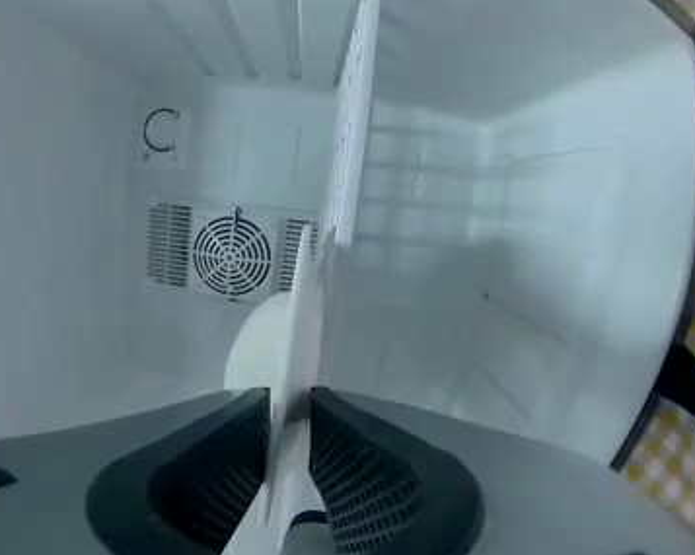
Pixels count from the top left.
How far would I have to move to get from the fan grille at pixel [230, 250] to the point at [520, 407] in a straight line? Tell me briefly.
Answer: 29.0 cm
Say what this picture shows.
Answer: A gripper with dark, textured fingers holds a thin white object inside what looks like an empty white fridge compartment.
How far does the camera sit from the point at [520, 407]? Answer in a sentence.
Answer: That's 22.2 cm.
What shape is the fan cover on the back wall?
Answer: The fan cover is round.
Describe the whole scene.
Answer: The view looks into a white, boxy interior like a small fridge, with a vented panel on the back wall and a slotted white shelf or rack. In the foreground, two dark gripper fingers with a mesh-like texture close around a thin white item. A bit of yellow and white checkered material shows at the right edge.
